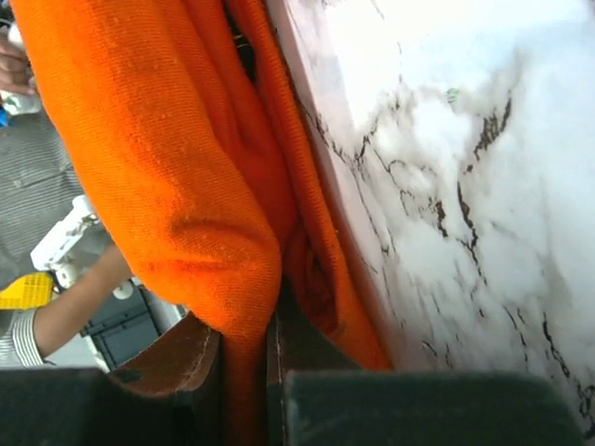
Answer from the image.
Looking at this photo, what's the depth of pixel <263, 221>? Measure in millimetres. Pixel <263, 221> sits about 108 mm away.
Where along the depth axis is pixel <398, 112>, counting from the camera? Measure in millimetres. About 80 mm.
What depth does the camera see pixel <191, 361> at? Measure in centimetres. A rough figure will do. Roughly 8 cm.
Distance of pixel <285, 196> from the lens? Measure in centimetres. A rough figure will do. That's 12 cm.
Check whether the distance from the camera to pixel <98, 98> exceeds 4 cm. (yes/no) Yes.
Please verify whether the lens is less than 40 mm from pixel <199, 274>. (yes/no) No.
